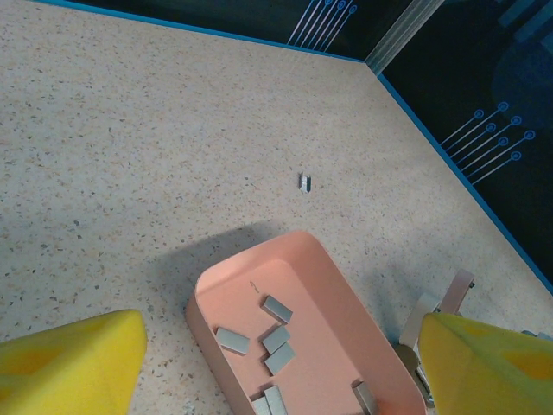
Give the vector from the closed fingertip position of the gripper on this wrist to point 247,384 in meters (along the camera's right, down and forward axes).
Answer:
(-0.022, 0.095, 0.150)

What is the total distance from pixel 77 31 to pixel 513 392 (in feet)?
1.481

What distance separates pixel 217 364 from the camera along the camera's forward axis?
0.724 ft

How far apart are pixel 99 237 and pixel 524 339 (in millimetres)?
257

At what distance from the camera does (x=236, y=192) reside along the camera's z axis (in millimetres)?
345

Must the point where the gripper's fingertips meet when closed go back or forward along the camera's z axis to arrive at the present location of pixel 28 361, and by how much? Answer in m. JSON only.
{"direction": "back", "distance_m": 0.023}

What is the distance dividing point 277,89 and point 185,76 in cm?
14.9

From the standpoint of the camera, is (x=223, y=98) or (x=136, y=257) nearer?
(x=136, y=257)

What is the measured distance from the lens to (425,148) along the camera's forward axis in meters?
0.675

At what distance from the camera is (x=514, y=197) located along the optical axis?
0.663m

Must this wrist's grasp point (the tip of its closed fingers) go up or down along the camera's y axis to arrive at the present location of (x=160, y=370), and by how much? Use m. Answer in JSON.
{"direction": "down", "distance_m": 0.074}

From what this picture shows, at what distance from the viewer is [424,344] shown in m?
0.090

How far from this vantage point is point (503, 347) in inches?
2.73

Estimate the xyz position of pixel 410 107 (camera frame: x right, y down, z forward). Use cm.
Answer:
(31.5, -23.3, 78.5)

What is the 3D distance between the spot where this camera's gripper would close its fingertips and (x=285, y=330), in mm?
197

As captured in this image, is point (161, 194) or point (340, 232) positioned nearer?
point (161, 194)

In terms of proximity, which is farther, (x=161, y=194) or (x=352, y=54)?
(x=352, y=54)

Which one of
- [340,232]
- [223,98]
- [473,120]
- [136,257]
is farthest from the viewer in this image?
[473,120]

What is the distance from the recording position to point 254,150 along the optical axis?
0.397m

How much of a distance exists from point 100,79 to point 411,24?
66.7 centimetres

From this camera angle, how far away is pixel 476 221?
0.606m

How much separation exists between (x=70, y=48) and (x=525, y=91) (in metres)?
0.735

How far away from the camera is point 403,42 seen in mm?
750

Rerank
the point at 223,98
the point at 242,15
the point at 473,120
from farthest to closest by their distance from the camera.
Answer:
the point at 473,120, the point at 242,15, the point at 223,98

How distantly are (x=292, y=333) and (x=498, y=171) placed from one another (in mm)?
613

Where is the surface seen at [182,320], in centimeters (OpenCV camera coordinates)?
(-6.9, 8.4, 24.8)

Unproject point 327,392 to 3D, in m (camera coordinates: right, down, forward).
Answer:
(0.041, 0.151, 0.272)
